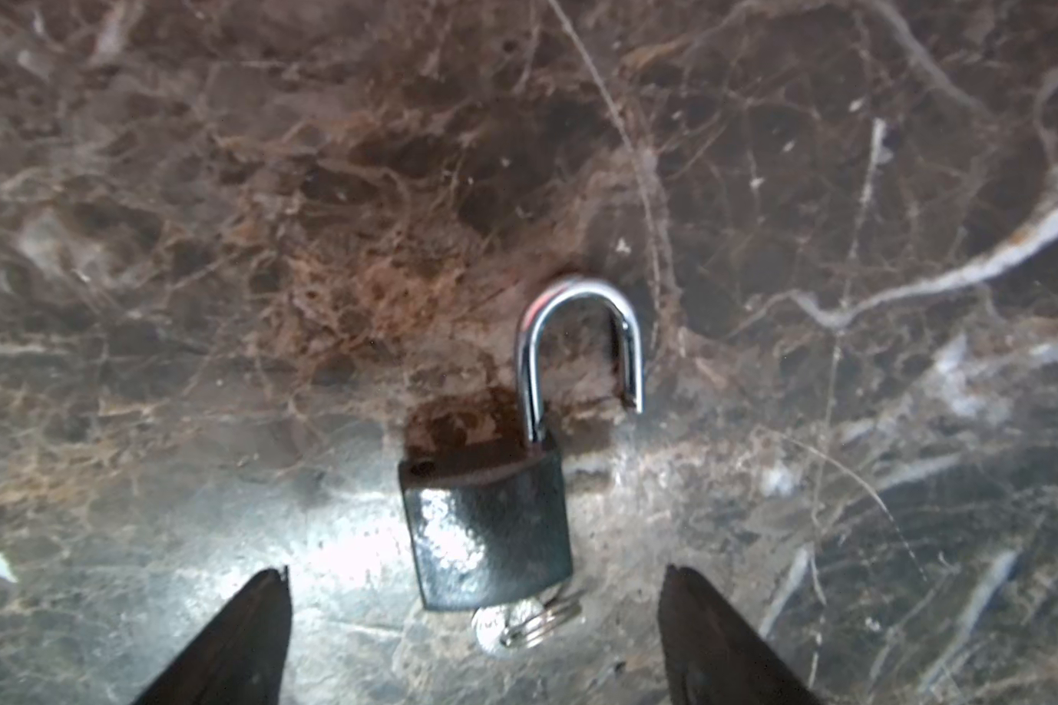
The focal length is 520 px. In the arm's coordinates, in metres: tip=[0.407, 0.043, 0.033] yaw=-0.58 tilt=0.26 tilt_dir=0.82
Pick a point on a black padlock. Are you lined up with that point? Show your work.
Black padlock: at (487, 525)
Spot straight below the gripper: (465, 570)
Error right in the picture: about 0.004 m
Error up in the picture: about 0.009 m
Picture right, in the arm's axes = (cos(yaw), sin(yaw)) = (cos(-0.58), sin(-0.58)) = (0.836, -0.548)
Picture up, in the arm's axes = (-sin(yaw), cos(yaw)) = (0.548, 0.836)
Move = error right * picture right + error up * picture up = 0.004 * (0.836, -0.548) + 0.009 * (0.548, 0.836) = (0.008, 0.005) m
New position = tip + move = (0.407, 0.043) + (0.008, 0.005) = (0.415, 0.048) m
Length of the move = sqrt(0.008^2 + 0.005^2) = 0.009 m
Lined up (within 0.02 m)? 0.009 < 0.02, so yes
